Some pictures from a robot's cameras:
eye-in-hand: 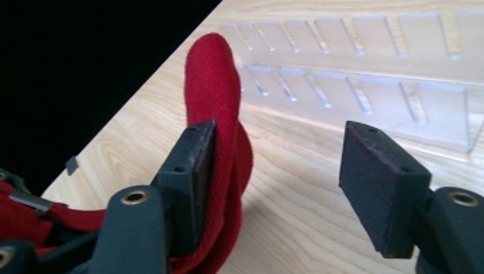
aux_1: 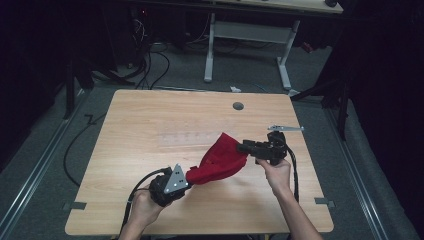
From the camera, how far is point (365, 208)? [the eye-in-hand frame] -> Estimated at 8.9cm.
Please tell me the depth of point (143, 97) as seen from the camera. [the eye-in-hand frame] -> Depth: 54.1cm.
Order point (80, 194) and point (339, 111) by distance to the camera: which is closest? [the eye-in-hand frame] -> Point (339, 111), by the look of it.
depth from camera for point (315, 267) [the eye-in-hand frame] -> Point (315, 267) sits about 21.7cm away.
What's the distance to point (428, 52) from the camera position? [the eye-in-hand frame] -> Maybe 22.8cm.
